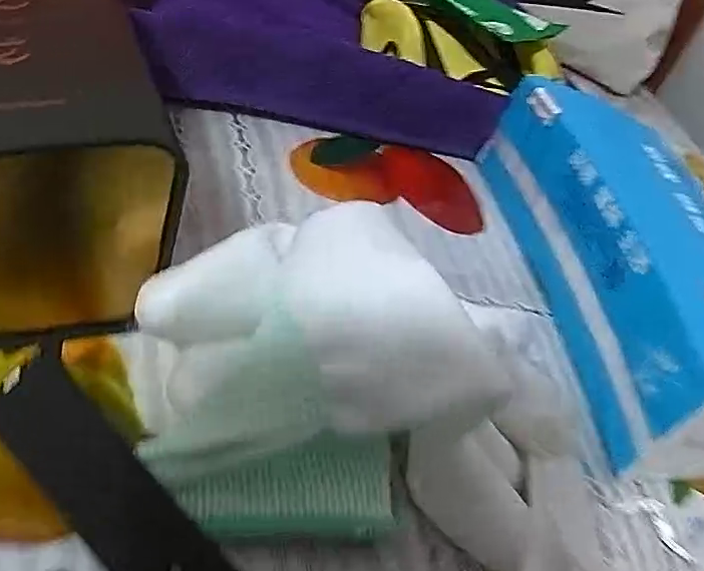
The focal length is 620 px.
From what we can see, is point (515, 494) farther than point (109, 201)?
Yes

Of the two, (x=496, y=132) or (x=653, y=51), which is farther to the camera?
(x=653, y=51)

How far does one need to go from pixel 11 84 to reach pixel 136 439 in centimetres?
8.7

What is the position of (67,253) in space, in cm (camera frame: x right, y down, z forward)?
(-6.1, -0.9, 12.5)

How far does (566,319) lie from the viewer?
221 mm

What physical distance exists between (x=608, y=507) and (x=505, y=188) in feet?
0.455

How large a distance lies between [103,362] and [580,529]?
0.131 meters

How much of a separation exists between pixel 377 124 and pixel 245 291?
0.151 metres

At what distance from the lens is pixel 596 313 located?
206 mm

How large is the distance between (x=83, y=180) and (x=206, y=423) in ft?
0.184

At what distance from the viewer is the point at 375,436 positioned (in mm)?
141

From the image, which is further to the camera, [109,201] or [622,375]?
[622,375]

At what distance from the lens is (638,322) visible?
0.609 feet

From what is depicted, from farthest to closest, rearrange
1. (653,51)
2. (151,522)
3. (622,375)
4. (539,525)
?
(653,51)
(622,375)
(539,525)
(151,522)

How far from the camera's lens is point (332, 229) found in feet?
0.468

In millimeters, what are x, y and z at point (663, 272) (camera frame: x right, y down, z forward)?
(99, -9, 180)

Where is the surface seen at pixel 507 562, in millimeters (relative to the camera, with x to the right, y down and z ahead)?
(41, 65, 138)

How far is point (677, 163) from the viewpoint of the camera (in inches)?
9.58

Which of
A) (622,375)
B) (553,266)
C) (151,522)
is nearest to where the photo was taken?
(151,522)

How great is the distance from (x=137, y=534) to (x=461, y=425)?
7.5 centimetres

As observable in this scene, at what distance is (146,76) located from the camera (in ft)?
0.432

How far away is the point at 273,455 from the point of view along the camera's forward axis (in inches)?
5.05

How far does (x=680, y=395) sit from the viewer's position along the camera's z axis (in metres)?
0.165
